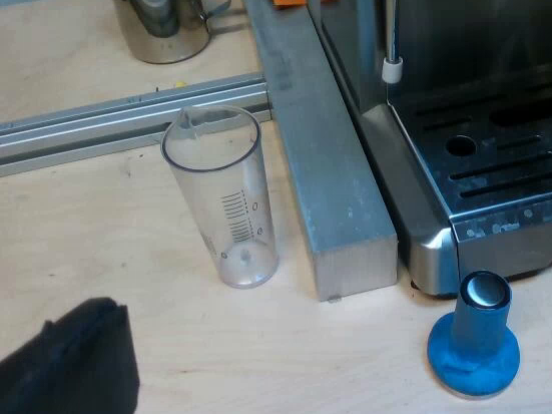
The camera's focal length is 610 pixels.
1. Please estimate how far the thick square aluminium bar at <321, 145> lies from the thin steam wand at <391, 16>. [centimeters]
I'd say 9.4 centimeters.
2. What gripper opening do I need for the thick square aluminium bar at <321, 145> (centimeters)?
5.1 centimeters
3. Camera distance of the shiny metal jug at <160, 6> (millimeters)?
535 millimeters, roughly.
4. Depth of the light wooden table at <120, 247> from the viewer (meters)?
Roughly 0.427 meters from the viewpoint.
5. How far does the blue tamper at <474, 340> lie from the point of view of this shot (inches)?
Approximately 12.4 inches.
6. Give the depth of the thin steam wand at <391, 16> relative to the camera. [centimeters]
The depth is 37.0 centimeters.
